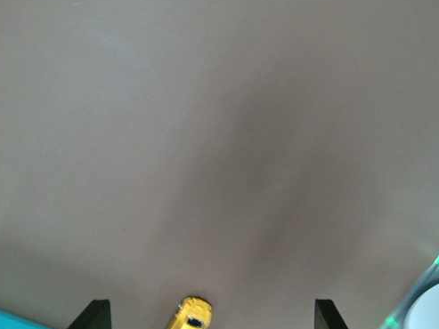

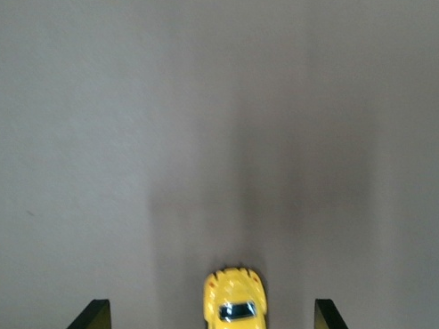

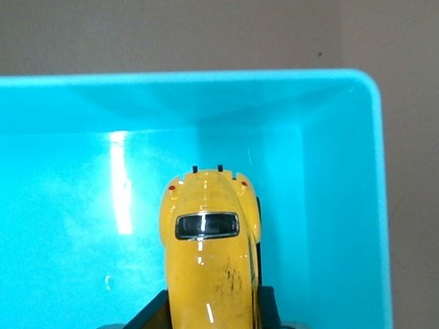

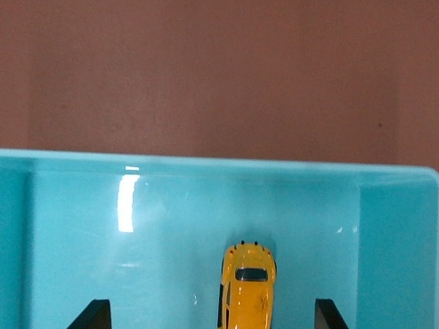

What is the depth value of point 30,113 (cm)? 28.7 cm.
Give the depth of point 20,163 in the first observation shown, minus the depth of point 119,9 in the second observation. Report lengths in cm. 11.6 cm.
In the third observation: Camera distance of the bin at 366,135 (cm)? 18.0 cm.
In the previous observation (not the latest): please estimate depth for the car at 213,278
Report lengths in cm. 13.5 cm.
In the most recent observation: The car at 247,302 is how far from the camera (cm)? 24.9 cm.
